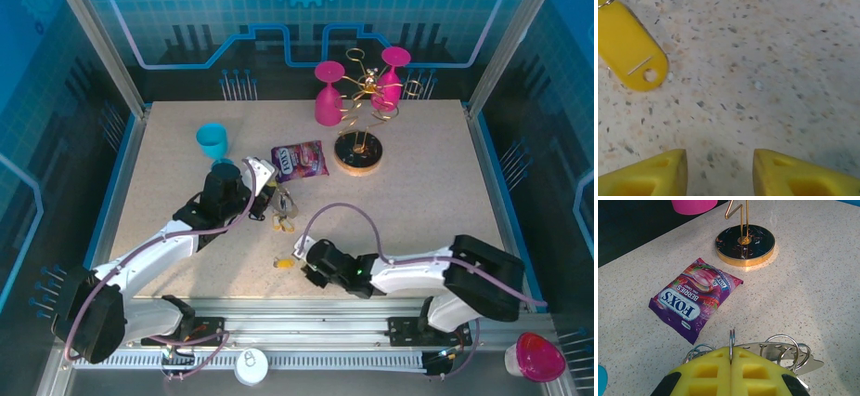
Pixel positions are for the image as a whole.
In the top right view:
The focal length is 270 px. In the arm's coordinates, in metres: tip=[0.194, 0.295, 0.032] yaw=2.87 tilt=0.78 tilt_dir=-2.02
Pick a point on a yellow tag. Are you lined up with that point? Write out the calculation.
Yellow tag: pixel (619, 42)
Going straight down, the gripper lands at: (711, 160)
Gap right in the image: about -0.041 m
Gap up in the image: about 0.050 m
Image right, in the arm's axes = (cos(yaw), sin(yaw)) = (cos(2.87), sin(2.87)) = (-0.963, 0.268)
Image up, in the arm's axes = (-sin(yaw), cos(yaw)) = (-0.268, -0.963)
Move = gap right * image right + gap up * image up = -0.041 * (-0.963, 0.268) + 0.050 * (-0.268, -0.963) = (0.026, -0.059) m
New position = tip + move = (0.194, 0.295) + (0.026, -0.059) = (0.220, 0.236) m
Distance to move = sqrt(0.026^2 + (-0.059)^2) = 0.064 m
Lined up (within 0.02 m)? 0.064 >= 0.02, so no
